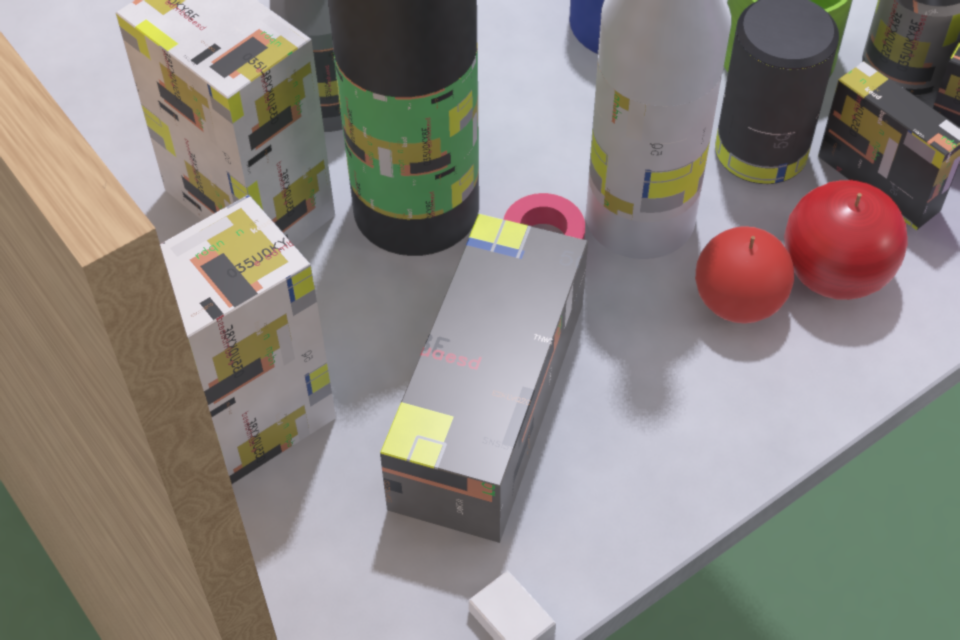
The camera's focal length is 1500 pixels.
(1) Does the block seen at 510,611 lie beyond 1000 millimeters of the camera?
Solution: no
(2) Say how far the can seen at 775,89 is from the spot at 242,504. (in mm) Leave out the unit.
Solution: 428
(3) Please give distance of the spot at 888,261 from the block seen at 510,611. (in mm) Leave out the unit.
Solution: 328
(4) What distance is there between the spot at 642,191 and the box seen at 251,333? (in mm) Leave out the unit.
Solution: 280
